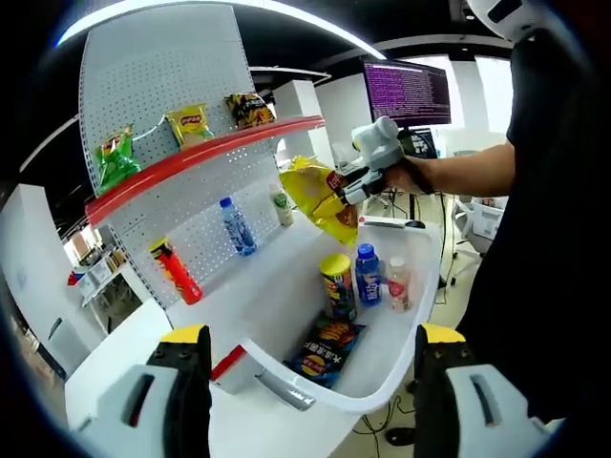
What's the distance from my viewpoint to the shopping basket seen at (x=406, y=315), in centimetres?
Around 48.4 cm
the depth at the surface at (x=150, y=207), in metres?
Around 0.468 m
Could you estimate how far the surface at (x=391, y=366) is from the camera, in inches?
Around 14.5 in
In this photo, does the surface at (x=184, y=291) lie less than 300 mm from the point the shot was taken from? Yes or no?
No
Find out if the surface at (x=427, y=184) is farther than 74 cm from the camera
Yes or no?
No
